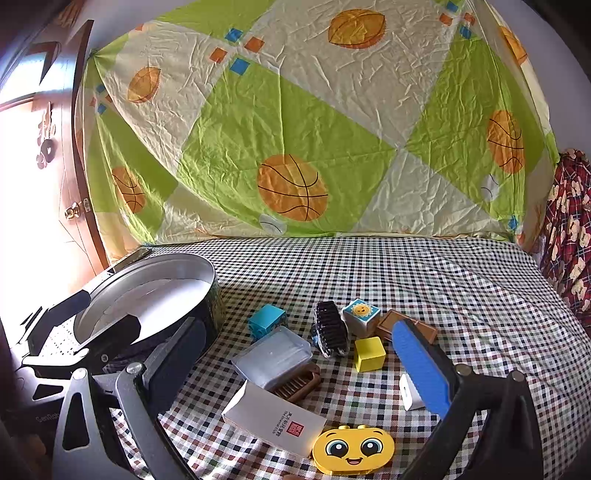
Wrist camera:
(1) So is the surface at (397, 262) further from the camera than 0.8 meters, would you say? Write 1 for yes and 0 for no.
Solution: 0
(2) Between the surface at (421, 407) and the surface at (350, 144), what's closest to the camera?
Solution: surface at (421, 407)
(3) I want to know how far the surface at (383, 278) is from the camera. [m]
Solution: 0.370
